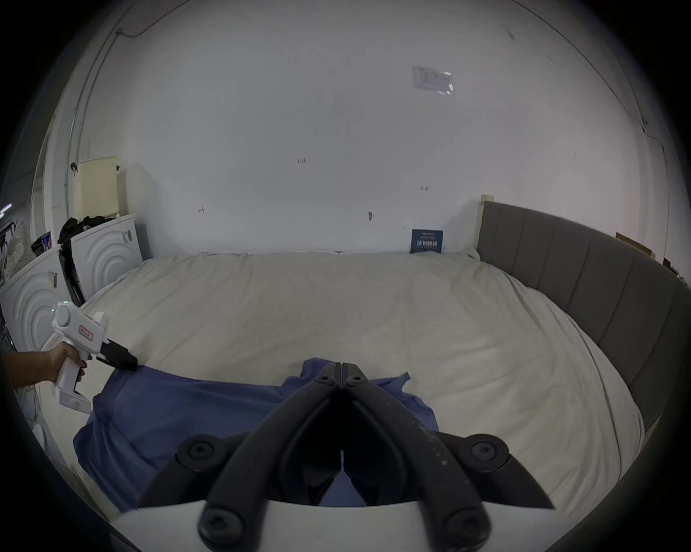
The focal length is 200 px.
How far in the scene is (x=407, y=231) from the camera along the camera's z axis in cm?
101.3

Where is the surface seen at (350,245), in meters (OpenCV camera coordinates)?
(0.027, -0.159, 1.053)

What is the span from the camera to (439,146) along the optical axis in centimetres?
82.9

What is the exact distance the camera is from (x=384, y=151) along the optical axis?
858 mm

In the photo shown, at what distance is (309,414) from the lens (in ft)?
0.21

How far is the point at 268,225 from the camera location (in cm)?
101.5

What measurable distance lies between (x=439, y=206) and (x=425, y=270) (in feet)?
1.44

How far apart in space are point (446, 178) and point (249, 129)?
41.72 inches

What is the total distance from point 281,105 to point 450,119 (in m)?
0.87

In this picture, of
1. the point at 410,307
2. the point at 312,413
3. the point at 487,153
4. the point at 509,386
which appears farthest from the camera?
the point at 487,153

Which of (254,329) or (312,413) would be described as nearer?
(312,413)

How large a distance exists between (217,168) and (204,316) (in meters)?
0.89

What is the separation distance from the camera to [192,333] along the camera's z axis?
0.40 m

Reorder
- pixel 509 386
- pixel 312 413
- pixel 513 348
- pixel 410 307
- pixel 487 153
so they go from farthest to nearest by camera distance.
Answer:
1. pixel 487 153
2. pixel 410 307
3. pixel 513 348
4. pixel 509 386
5. pixel 312 413

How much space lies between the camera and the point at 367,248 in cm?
105.7

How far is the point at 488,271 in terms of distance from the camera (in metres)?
0.72

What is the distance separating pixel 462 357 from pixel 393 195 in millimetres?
822

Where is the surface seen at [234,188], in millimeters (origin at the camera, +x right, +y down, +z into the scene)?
(-602, -478, 934)

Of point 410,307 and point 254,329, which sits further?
point 410,307

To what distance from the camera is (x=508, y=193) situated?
88.7 cm

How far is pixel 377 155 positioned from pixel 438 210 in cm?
42.0

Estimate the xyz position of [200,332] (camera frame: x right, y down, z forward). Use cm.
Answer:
(-35.3, 13.8, 40.6)

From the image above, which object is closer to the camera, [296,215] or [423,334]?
[423,334]
